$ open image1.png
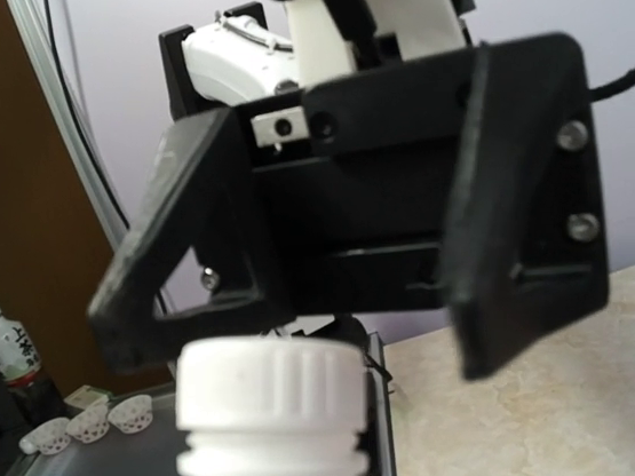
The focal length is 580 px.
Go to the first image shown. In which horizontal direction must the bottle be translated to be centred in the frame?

Right.

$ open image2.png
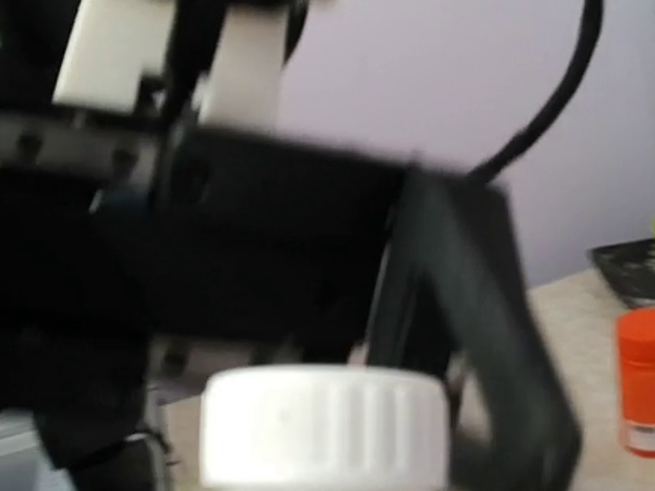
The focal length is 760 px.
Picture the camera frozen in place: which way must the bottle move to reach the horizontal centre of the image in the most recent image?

Left.

